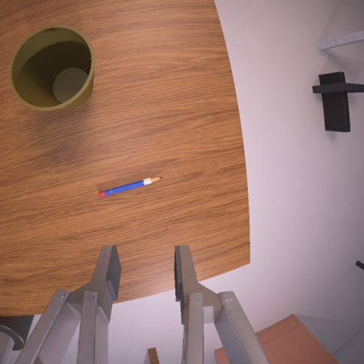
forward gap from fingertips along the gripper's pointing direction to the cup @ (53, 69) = 17.6 cm
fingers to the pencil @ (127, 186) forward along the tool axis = 15.8 cm
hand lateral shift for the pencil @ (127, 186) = Left 3.4 cm
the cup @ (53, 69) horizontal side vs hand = Left
